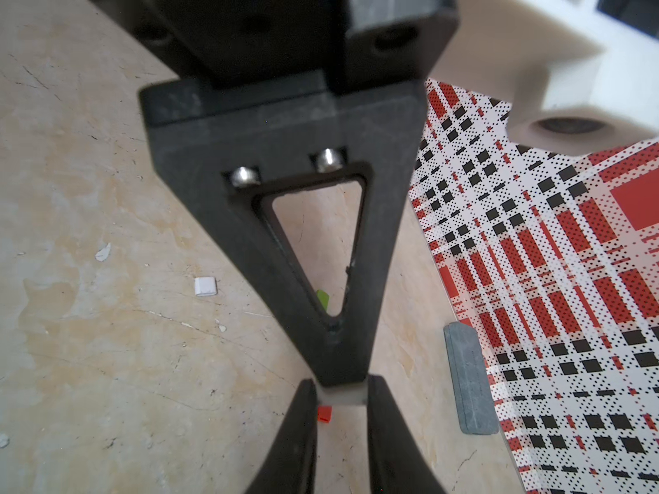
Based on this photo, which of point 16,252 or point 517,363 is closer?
point 16,252

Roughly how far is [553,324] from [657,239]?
187 millimetres

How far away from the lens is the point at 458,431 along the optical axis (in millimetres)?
432

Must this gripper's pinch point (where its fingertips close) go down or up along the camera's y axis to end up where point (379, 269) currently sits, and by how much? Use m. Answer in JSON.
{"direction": "up", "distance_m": 0.043}

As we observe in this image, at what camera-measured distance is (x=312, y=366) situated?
8.8 cm

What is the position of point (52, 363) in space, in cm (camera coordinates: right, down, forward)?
(-19.7, 7.7, 20.5)

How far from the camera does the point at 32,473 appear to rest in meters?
0.18

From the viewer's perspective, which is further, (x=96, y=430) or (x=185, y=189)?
(x=96, y=430)

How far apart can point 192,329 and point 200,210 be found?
0.771ft

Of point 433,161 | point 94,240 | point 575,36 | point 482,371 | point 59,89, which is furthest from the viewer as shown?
point 433,161

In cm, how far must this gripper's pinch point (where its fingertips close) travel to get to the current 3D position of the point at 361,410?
28.4

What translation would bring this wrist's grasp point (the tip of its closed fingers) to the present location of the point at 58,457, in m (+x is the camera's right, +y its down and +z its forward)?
(-0.182, 0.079, 0.094)

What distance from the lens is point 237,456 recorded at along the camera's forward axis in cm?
24.8

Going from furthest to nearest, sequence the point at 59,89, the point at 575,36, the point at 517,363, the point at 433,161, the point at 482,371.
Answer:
the point at 433,161 → the point at 517,363 → the point at 482,371 → the point at 59,89 → the point at 575,36

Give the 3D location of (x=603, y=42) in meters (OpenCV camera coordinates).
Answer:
(0.063, -0.044, 0.060)

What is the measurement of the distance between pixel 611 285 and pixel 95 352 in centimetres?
66.1

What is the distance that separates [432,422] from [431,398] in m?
0.03

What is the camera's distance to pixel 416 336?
1.513ft

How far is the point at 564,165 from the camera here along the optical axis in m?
0.46

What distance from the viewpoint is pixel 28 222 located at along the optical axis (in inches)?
8.92

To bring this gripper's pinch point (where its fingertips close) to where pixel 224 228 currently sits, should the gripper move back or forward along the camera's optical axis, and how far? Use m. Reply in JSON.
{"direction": "back", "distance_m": 0.025}

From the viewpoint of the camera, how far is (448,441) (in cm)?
41.1

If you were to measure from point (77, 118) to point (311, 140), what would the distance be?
1.108 feet

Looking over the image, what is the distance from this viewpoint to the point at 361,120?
6.1 cm

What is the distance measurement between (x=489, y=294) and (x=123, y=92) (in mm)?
668

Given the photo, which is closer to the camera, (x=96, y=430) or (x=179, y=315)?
(x=96, y=430)

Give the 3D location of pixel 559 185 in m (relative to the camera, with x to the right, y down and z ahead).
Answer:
(0.404, -0.100, 0.469)
